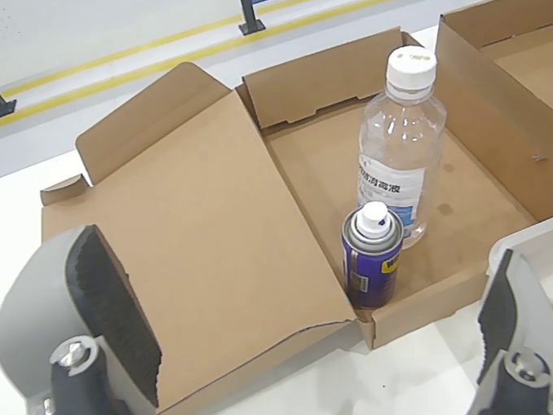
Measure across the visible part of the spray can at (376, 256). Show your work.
Real size ≈ 4.0 cm
Opposite edges: (342, 256), (399, 256)
Size in the image = 399 - 342 = 57 px
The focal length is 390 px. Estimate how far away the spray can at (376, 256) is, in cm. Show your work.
Distance = focal length * real size / size in the image = 390 * 4.0 / 57 = 27.4 cm
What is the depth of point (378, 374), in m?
0.313
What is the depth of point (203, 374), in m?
0.289
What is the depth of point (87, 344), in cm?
8.7
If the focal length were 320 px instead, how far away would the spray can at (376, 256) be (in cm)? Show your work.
Distance = focal length * real size / size in the image = 320 * 4.0 / 57 = 22.5 cm
